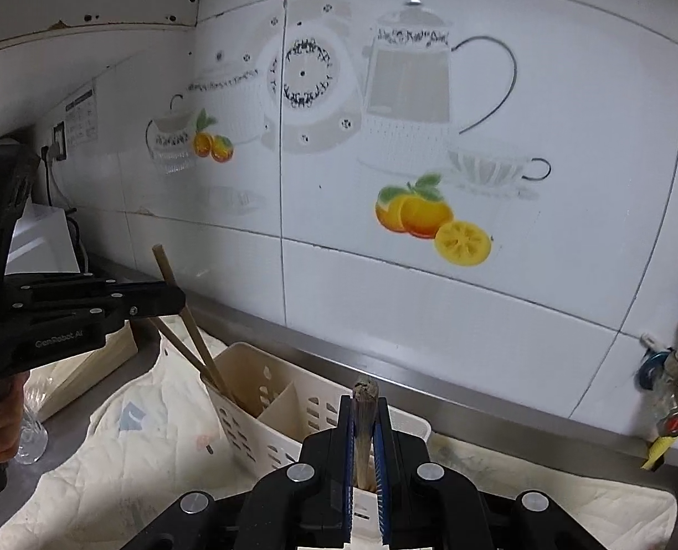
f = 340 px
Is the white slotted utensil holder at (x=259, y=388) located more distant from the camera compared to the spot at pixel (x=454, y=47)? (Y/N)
Y.

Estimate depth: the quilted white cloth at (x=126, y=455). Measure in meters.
About 0.321 meters.

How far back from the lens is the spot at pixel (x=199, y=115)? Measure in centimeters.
About 33.0 centimeters.

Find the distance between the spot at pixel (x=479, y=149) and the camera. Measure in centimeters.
About 22.4 centimeters.

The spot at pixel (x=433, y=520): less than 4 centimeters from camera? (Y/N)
N.

